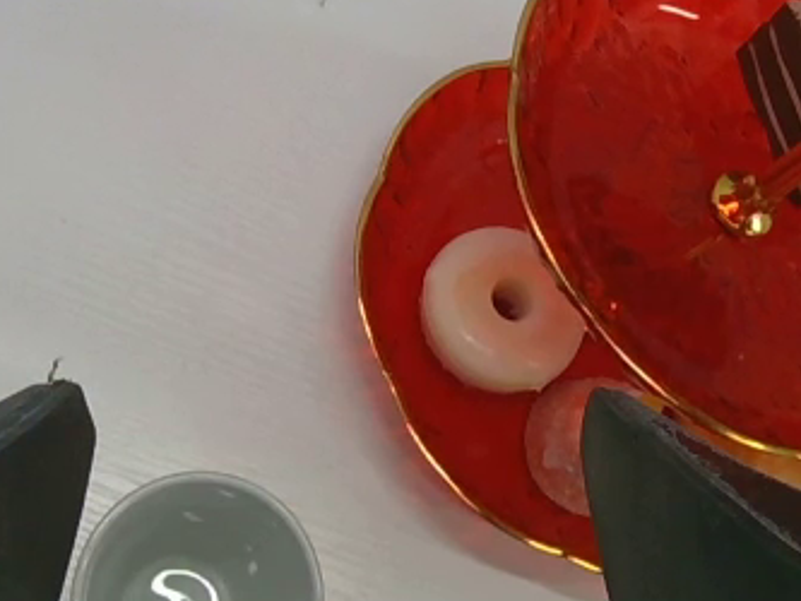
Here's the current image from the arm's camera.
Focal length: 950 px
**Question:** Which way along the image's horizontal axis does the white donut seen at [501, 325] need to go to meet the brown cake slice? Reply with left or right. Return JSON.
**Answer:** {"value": "right"}

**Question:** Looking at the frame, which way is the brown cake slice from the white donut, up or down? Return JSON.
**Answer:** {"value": "up"}

